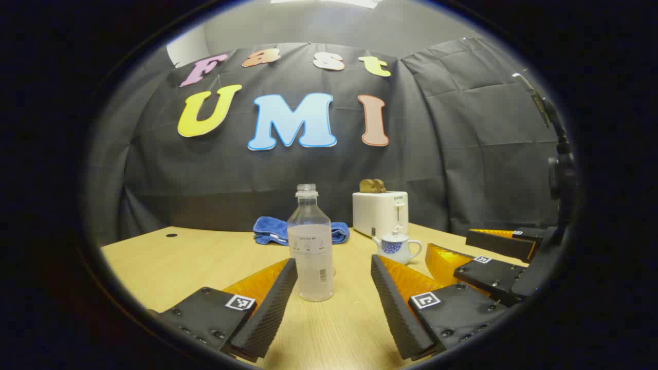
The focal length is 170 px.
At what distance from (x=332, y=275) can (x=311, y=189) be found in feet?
0.523

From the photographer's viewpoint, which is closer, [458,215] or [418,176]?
[458,215]

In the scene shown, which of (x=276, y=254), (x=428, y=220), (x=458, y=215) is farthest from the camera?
(x=428, y=220)

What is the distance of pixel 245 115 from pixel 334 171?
20.31 inches

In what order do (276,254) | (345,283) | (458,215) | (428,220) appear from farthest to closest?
1. (428,220)
2. (458,215)
3. (276,254)
4. (345,283)

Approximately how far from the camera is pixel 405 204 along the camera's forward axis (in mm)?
495

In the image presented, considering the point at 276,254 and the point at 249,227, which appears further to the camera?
the point at 249,227

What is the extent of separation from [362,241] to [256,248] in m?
0.341

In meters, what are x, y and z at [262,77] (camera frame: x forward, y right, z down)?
(0.641, -0.367, -0.687)

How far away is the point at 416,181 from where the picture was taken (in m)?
0.716

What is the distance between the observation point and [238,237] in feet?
1.798

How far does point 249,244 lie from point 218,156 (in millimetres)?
464

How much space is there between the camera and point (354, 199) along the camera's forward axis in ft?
2.084

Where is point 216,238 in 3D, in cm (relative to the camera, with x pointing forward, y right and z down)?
(50.5, -44.4, 22.0)

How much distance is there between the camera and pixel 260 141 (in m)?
0.634

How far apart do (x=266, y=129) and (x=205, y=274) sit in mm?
651

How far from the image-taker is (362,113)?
69.5cm

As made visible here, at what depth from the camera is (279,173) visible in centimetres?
64.5

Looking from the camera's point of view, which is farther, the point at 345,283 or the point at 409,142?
the point at 409,142

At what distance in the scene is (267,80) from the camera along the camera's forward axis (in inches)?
25.39

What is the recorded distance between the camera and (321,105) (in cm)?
67.2

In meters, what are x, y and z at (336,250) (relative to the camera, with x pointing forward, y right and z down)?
(0.439, 0.021, 0.201)

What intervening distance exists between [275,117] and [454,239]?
885 millimetres
